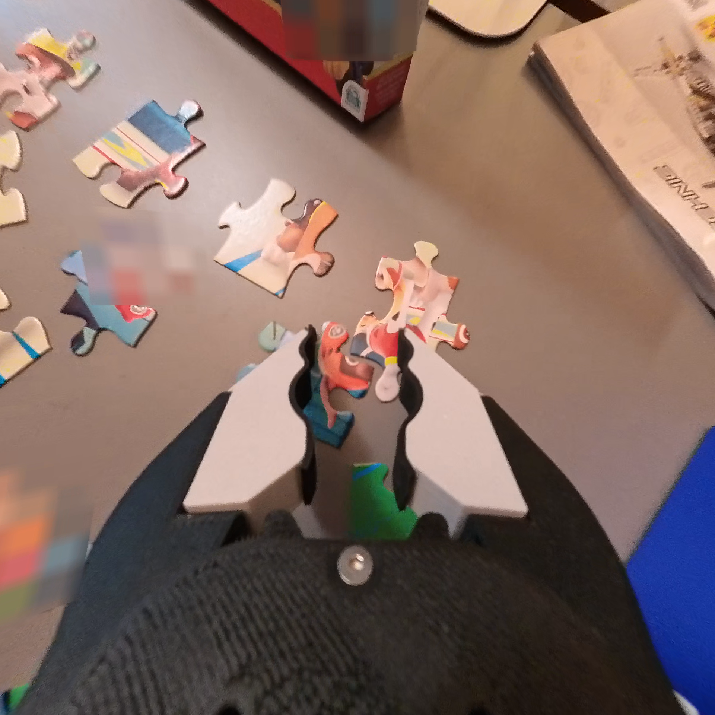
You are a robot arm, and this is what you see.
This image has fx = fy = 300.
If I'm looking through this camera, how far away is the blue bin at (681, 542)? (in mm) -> 127 mm.
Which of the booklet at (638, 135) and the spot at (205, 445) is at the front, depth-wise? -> The spot at (205, 445).
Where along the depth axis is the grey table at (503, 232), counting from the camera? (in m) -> 0.169 m.
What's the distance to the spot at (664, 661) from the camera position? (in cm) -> 10.6 cm.
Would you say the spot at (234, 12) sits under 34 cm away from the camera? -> Yep.
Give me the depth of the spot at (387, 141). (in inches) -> 7.0 in.
